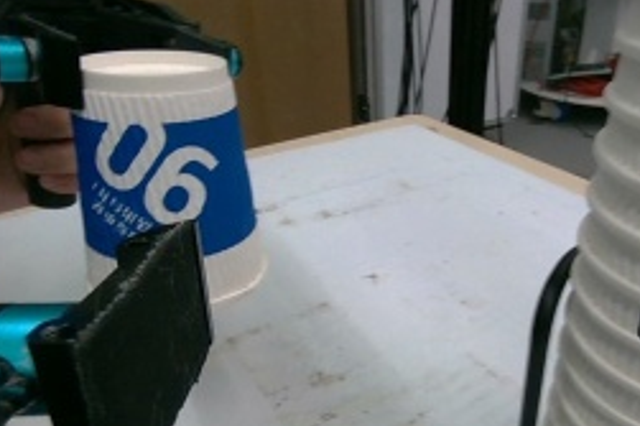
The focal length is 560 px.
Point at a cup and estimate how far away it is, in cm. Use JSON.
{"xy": [159, 141], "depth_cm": 19.9}
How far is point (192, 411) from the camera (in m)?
0.312
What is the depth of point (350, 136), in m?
0.711
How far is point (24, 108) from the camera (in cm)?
26.4
